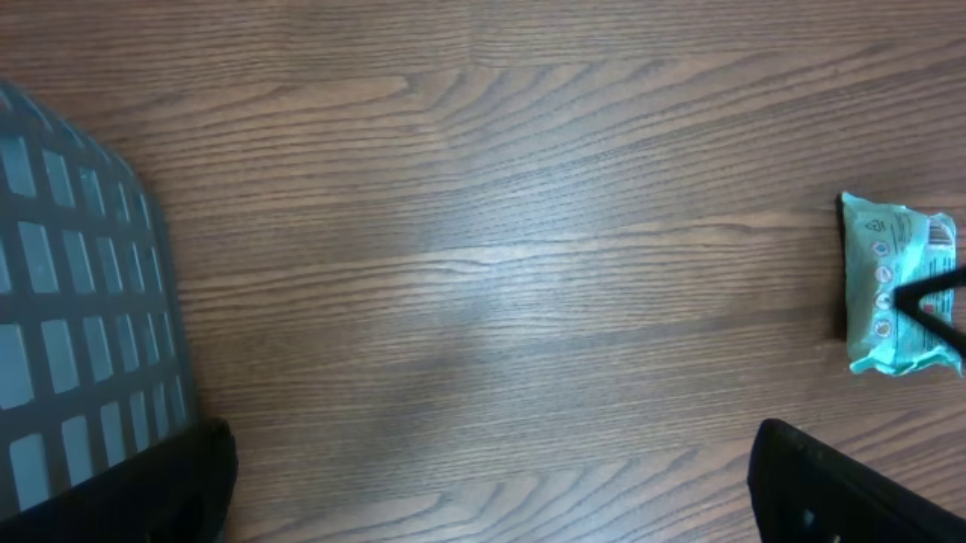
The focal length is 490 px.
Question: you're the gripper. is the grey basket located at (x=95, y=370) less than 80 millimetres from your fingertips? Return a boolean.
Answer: false

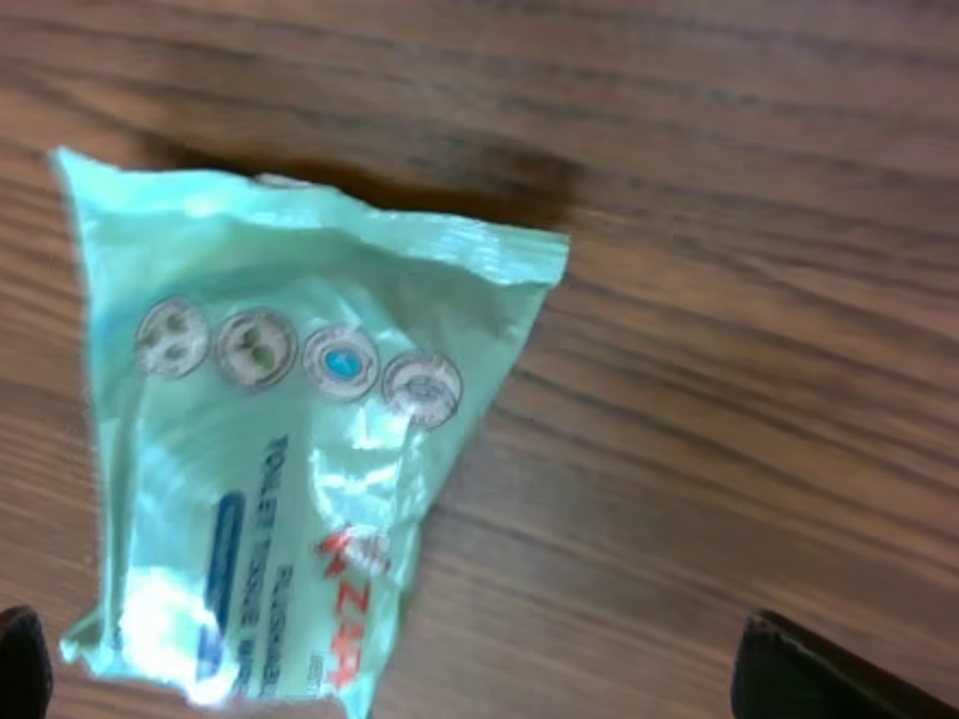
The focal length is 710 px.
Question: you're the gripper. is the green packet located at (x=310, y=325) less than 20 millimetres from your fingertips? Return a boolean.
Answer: false

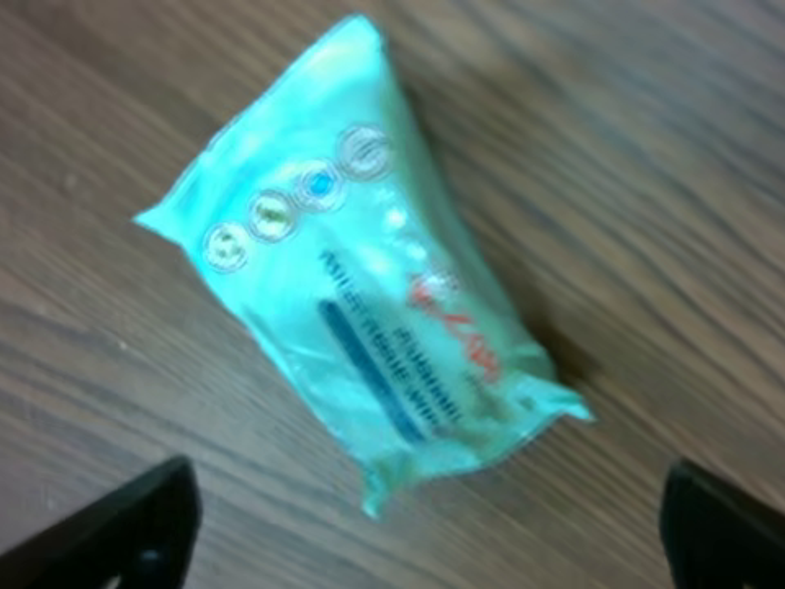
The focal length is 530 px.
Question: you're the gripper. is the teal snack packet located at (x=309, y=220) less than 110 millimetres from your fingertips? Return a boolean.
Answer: true

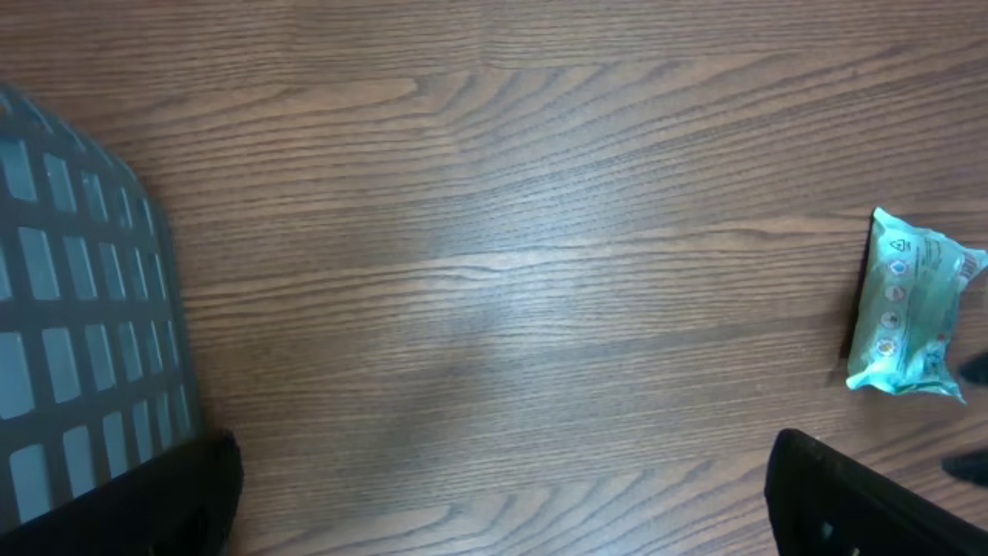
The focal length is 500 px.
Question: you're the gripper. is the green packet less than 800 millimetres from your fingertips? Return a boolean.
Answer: true

